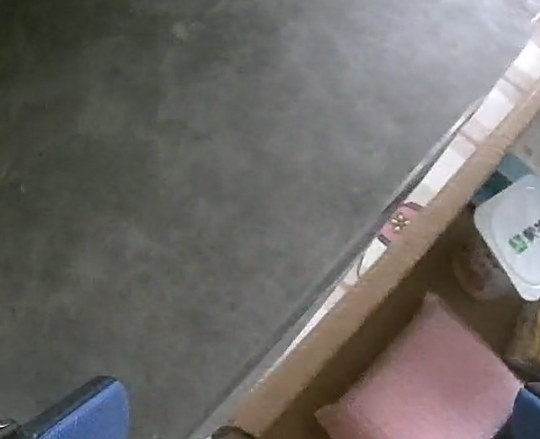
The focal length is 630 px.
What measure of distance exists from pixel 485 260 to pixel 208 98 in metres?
0.572

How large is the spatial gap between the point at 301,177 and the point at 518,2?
1.883 feet

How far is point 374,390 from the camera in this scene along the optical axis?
1.015 feet

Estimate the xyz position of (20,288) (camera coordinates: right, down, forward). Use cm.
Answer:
(-29.3, 7.8, 69.9)

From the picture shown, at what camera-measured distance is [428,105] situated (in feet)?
2.997

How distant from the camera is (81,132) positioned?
78.0 centimetres

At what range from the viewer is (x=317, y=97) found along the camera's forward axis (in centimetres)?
87.5

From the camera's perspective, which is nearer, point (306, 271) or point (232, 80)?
point (306, 271)

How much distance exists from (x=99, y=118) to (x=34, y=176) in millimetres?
114

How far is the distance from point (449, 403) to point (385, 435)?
41 millimetres

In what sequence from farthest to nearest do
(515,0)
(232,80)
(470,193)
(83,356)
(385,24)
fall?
(515,0) > (385,24) > (232,80) > (83,356) > (470,193)

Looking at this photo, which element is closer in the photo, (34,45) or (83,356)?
(83,356)

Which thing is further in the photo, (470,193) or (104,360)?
(104,360)

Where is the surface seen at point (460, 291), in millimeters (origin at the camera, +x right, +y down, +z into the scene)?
(114, 43, 367)

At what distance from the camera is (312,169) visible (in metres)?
0.836

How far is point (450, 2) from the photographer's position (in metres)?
1.002

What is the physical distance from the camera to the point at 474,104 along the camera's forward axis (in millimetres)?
933

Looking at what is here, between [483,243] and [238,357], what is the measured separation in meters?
0.452

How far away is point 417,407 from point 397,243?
104 mm

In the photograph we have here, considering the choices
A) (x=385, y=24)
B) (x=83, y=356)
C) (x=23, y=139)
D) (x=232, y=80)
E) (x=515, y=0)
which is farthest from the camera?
(x=515, y=0)

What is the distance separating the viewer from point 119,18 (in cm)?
84.9

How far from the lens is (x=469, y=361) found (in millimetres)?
327

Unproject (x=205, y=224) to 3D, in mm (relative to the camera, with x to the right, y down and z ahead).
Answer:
(-80, 6, 776)
